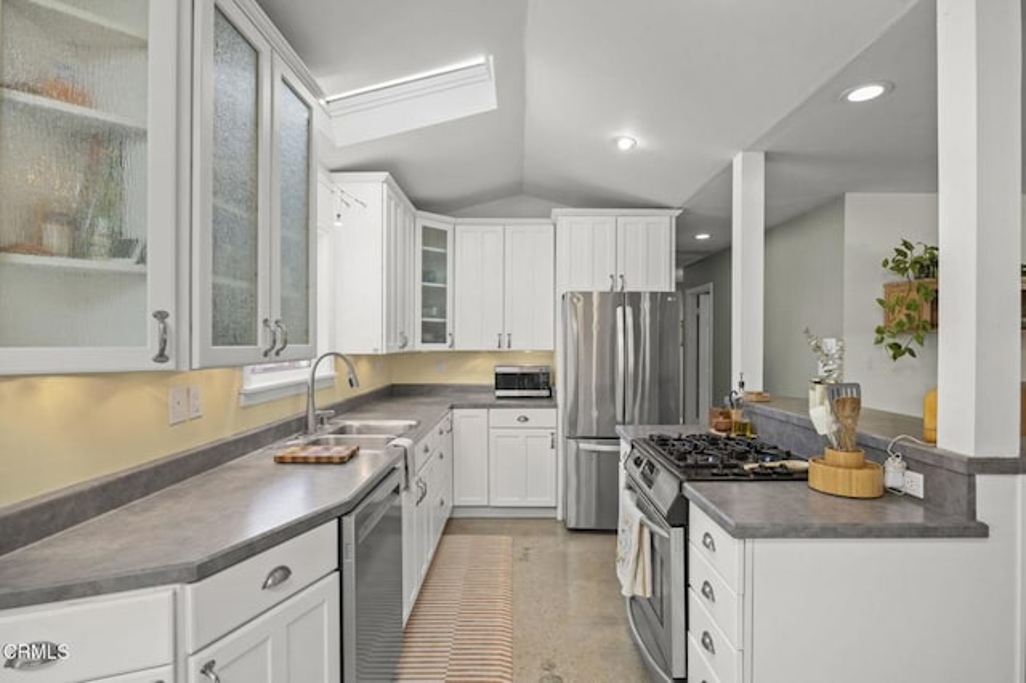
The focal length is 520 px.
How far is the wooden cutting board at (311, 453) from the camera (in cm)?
199.9
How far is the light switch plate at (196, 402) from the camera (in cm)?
182.6
